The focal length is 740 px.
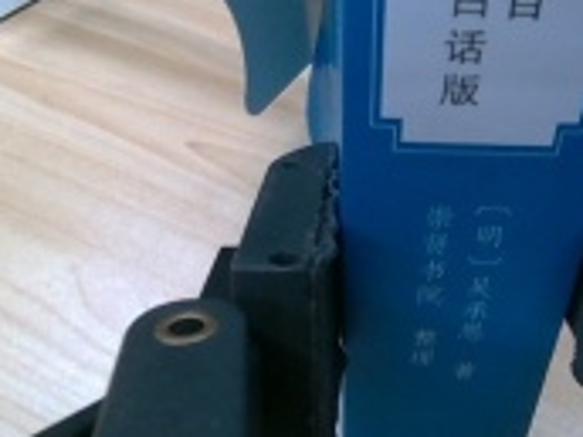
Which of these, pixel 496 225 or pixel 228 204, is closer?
pixel 496 225

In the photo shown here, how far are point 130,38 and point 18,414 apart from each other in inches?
6.70

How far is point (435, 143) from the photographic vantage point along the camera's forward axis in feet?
0.229

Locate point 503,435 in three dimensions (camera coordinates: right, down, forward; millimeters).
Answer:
(28, 28, 96)

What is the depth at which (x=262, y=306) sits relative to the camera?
73 mm

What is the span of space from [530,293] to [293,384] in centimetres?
2.8

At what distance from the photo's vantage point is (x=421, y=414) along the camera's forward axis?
9.5 cm

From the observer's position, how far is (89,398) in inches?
7.71

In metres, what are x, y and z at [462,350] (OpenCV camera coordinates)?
(0.021, 0.016, 0.087)

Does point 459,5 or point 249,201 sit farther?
point 249,201

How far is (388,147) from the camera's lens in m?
0.071

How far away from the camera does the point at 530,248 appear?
0.077 metres

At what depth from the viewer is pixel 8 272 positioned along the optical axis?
0.741 ft

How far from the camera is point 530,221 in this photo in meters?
0.074

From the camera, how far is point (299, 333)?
0.242 ft

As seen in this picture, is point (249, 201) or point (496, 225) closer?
point (496, 225)

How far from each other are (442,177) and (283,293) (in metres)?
0.019

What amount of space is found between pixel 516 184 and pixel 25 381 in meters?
0.163

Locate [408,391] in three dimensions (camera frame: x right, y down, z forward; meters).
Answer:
(0.015, 0.021, 0.092)

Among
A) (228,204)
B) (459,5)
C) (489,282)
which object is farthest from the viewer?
(228,204)

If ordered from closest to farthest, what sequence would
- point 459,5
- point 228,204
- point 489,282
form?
1. point 459,5
2. point 489,282
3. point 228,204

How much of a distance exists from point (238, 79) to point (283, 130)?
3.6 cm
